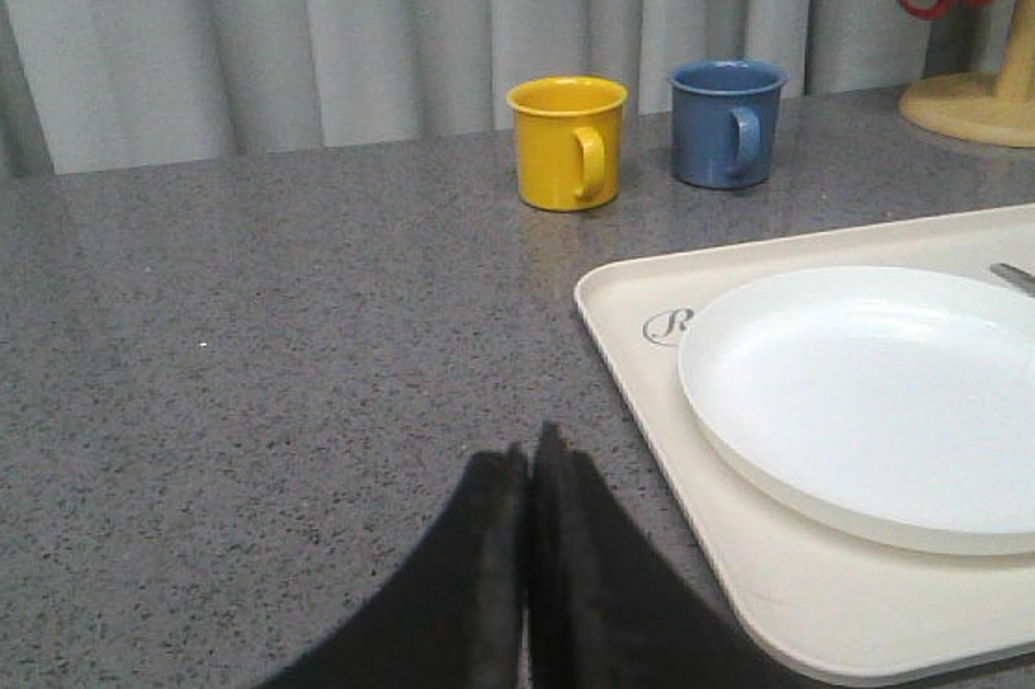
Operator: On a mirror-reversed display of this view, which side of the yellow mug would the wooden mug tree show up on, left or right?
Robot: Left.
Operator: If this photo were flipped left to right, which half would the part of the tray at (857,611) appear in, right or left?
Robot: Left.
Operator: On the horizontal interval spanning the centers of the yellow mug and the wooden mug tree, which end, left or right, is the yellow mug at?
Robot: Left.
